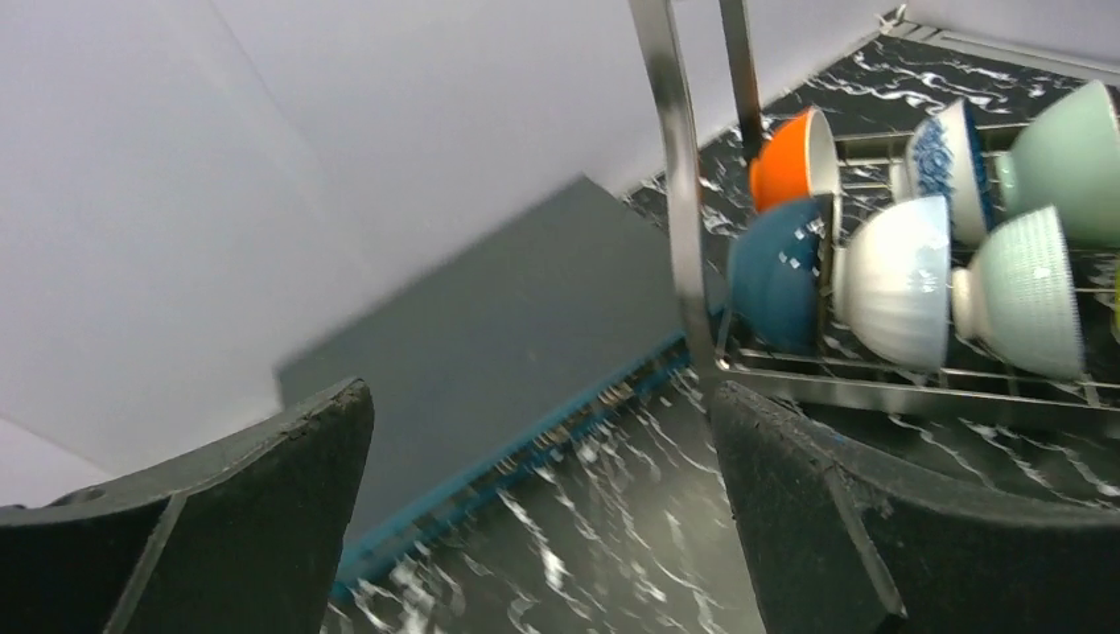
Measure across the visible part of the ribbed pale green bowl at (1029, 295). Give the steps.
Real span: about 9.0 cm
Edges: (1001, 226), (1025, 368)
Span in pixels = sqrt((1025 - 1001)^2 + (368 - 226)^2) = 144 px
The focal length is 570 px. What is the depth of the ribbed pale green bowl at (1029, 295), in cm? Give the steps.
Depth = focal length * real span / span in pixels = 570 * 9.0 / 144 = 35.6 cm
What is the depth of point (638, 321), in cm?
52.8
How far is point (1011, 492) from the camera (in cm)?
37.3
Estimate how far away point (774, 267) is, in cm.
39.0
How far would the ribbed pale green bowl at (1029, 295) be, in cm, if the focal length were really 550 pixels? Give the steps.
Depth = focal length * real span / span in pixels = 550 * 9.0 / 144 = 34.4 cm
